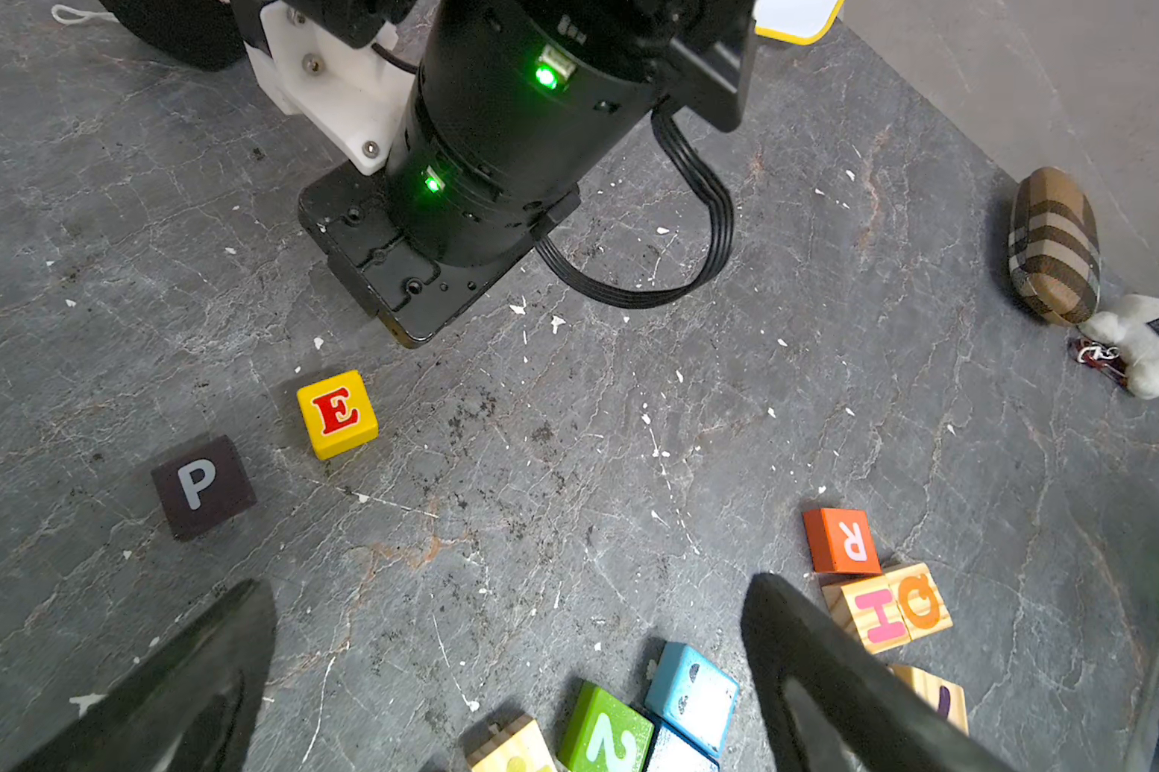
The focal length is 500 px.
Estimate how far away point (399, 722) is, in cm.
20.2
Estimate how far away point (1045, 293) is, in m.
0.382
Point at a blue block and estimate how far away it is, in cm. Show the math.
Pixel: (693, 695)
Opposite edges: (673, 726), (717, 668)
Size in pixels = sqrt((717 - 673)^2 + (726 - 668)^2) = 73 px
Real size ≈ 2.9 cm
Distance from the camera = focal length * real size / size in pixels = 500 * 2.9 / 73 = 19.9 cm
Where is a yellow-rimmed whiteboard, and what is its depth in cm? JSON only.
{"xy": [797, 6], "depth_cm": 43.9}
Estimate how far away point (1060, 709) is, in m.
0.267
